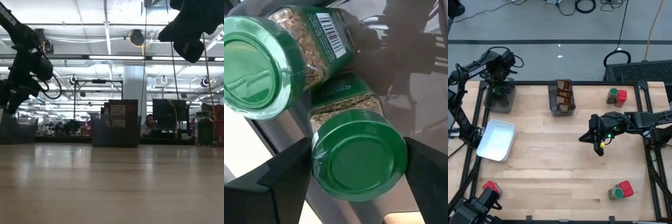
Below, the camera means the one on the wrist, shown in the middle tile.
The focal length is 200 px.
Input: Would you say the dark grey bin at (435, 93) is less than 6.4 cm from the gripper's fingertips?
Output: Nope.
